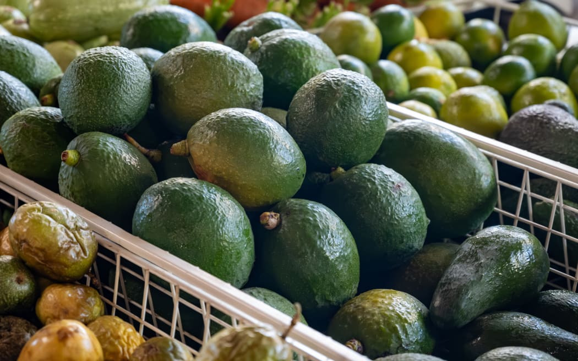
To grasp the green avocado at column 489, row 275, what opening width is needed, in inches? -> Approx. 2.4 in
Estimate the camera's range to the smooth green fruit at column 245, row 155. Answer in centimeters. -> Approx. 72.6 cm
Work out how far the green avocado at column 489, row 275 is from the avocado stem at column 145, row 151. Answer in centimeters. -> Approx. 29.5 cm
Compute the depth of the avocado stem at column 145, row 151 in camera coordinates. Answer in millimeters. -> Approx. 787 mm
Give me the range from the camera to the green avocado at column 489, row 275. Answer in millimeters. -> Approx. 730 mm
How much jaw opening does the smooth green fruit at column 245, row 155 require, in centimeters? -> Approx. 9.4 cm
